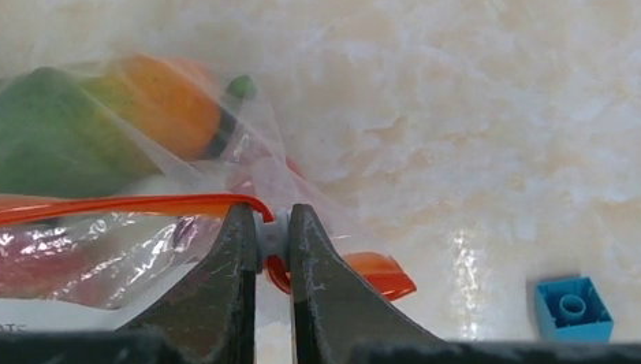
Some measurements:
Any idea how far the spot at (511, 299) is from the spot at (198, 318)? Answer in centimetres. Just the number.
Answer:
31
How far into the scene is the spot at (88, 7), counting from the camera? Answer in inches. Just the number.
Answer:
15
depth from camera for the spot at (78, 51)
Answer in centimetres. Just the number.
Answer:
38
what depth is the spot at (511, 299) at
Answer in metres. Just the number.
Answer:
0.36
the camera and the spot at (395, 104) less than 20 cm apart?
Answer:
no
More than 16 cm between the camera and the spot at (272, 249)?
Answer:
no
